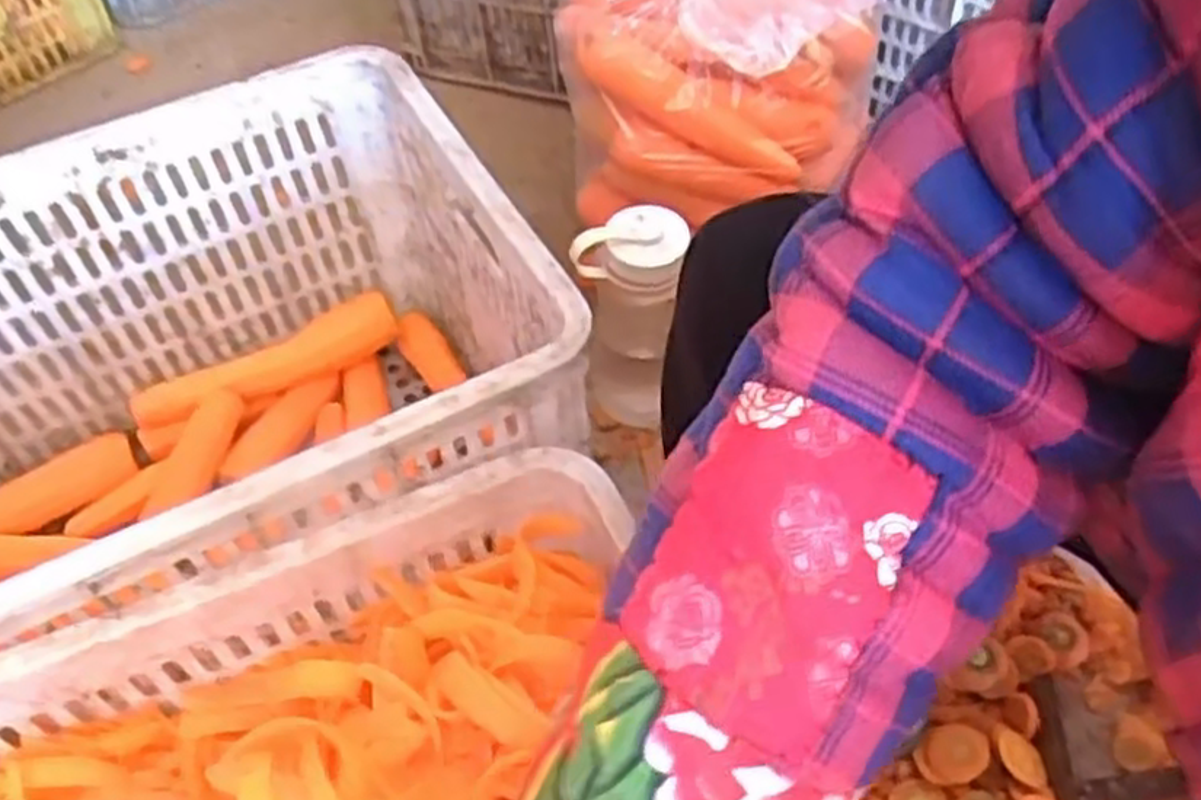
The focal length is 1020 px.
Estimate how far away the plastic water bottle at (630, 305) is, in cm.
84.7
